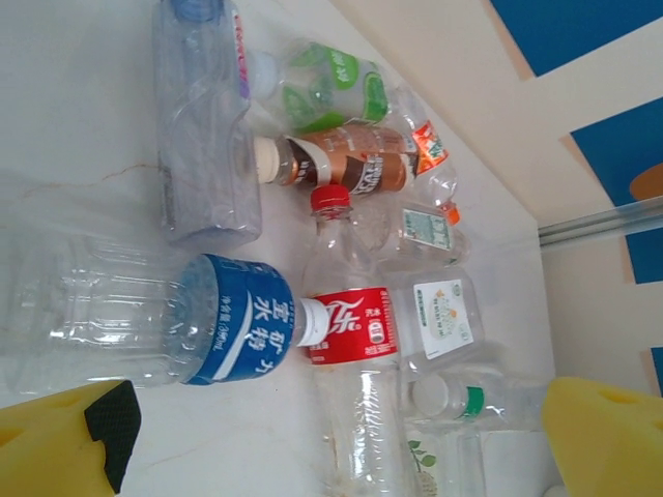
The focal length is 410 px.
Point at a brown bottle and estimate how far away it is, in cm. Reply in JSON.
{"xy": [365, 159], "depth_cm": 31.9}
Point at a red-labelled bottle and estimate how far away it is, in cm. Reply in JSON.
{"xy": [355, 361], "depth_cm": 26.0}
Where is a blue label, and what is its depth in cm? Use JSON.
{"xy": [252, 339], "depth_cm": 19.8}
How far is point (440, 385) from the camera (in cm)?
35.2
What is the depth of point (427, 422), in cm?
35.2
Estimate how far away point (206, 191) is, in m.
0.220
